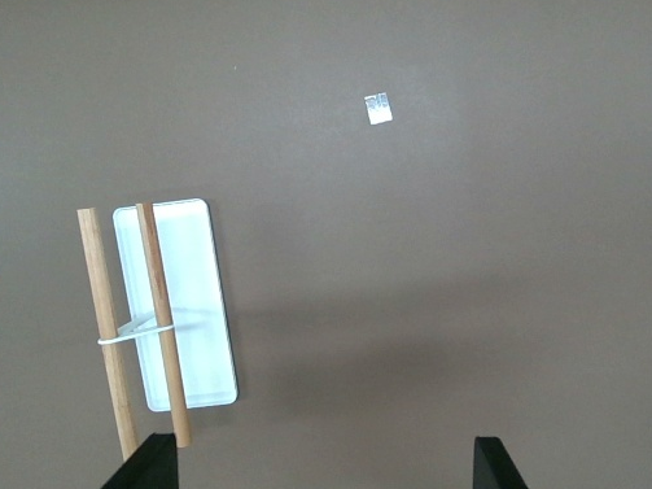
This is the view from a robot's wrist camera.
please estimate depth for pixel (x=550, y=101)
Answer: It's about 53.2 cm away.
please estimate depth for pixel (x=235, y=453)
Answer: It's about 59.9 cm away.
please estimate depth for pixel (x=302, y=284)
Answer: It's about 57.2 cm away.
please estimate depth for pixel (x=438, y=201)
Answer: It's about 55.2 cm away.
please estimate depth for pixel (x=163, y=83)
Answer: It's about 55.8 cm away.
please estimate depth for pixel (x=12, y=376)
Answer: It's about 60.5 cm away.
